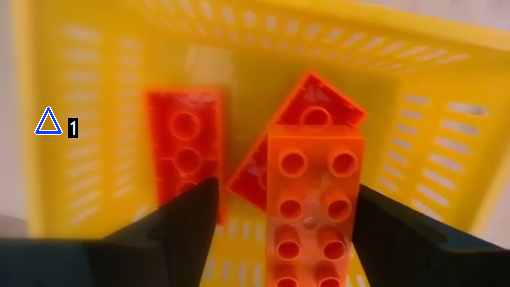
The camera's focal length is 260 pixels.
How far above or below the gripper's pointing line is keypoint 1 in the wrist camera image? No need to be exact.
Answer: up by 4 cm
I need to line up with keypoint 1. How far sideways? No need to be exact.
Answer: left by 8 cm
